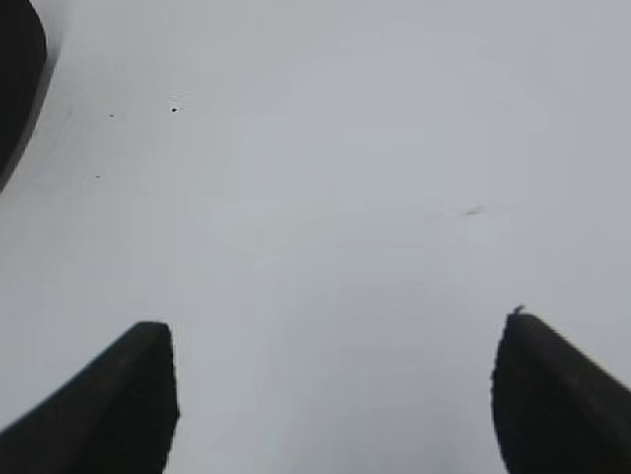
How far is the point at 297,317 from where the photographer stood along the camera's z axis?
370 mm

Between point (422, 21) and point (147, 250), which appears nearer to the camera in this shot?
point (147, 250)

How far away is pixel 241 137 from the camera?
17.71 inches

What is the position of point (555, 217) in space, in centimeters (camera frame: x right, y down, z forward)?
(15.0, -1.2, 40.3)

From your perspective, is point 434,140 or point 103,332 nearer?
point 103,332

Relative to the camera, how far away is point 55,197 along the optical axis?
424 mm

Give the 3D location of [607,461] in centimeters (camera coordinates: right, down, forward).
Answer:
(3.4, 2.6, 7.6)

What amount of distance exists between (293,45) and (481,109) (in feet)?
0.498

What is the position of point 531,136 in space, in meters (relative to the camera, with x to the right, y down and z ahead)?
(0.148, -0.069, 0.443)

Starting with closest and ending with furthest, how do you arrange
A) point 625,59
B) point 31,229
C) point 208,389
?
point 208,389
point 31,229
point 625,59

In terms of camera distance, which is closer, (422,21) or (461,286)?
(461,286)

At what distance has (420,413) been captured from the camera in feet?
1.102

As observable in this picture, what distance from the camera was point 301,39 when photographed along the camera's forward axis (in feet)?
1.663

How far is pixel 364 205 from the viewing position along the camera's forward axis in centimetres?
41.4

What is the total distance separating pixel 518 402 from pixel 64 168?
15.42 inches

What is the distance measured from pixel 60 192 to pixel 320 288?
181mm

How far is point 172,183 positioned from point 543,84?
0.274 m

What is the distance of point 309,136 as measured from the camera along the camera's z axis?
1.473ft

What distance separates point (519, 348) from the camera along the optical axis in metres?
0.105

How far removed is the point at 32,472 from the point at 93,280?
32.9cm

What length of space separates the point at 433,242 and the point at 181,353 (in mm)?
161

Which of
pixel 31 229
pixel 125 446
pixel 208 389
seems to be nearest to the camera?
pixel 125 446

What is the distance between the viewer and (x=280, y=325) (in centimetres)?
36.8
